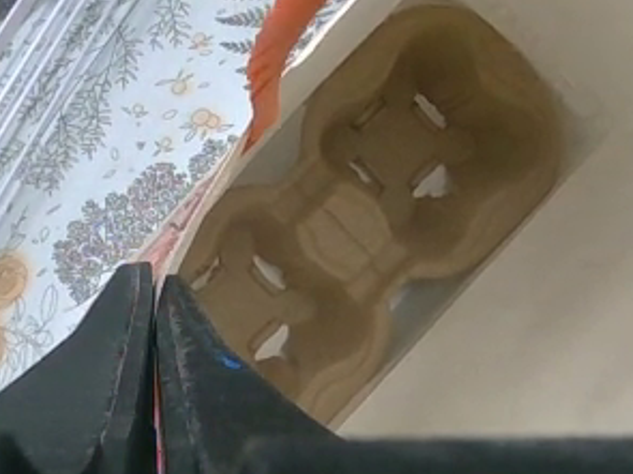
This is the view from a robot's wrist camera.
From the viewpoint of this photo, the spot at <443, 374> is 37.0 centimetres away.
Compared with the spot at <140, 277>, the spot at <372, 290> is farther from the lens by 22.5 centimetres.
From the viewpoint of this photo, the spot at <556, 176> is 37.1 centimetres away.
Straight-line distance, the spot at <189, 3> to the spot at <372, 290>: 23.3 centimetres.
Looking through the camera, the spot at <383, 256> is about 36.3 centimetres away.
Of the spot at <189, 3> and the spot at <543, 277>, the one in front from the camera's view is the spot at <543, 277>.
